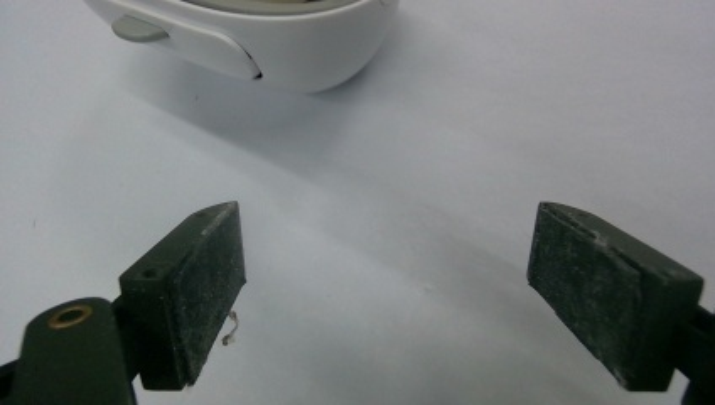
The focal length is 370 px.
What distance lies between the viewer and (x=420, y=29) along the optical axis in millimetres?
161

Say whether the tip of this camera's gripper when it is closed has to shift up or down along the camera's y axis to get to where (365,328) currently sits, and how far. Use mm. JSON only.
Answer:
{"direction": "down", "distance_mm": 38}

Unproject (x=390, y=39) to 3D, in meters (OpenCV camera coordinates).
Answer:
(0.015, -0.072, 0.163)

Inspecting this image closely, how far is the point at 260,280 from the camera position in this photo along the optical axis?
144 mm

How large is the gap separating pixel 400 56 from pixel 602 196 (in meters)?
0.096

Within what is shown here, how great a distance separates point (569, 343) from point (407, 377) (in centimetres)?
5.2

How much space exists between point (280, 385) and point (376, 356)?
37 millimetres

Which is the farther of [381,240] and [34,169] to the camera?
[34,169]

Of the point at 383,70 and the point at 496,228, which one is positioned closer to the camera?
the point at 496,228

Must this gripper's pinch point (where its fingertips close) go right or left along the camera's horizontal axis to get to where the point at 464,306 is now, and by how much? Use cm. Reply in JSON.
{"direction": "right", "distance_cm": 2.8}

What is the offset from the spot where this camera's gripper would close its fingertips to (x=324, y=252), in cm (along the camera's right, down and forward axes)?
(-2.1, 1.3, 2.9)

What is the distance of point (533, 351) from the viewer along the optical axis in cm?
11.6

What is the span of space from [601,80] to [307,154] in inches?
4.60

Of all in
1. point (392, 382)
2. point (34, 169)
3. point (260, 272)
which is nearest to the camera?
point (392, 382)

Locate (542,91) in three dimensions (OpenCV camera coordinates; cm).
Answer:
(7.1, -4.2, 14.0)

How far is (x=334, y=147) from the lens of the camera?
154mm

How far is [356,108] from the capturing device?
157 mm

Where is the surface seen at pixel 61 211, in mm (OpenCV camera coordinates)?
(-145, 5, 178)

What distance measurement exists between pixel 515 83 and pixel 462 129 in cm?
2.8

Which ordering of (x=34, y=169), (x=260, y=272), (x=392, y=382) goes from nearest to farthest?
1. (x=392, y=382)
2. (x=260, y=272)
3. (x=34, y=169)

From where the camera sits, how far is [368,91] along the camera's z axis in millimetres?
158

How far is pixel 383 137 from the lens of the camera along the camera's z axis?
150mm

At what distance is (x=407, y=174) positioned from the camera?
0.143 meters

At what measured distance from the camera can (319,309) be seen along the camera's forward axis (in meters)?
0.136

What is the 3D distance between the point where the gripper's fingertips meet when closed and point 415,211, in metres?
0.029

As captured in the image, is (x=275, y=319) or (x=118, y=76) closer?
(x=275, y=319)
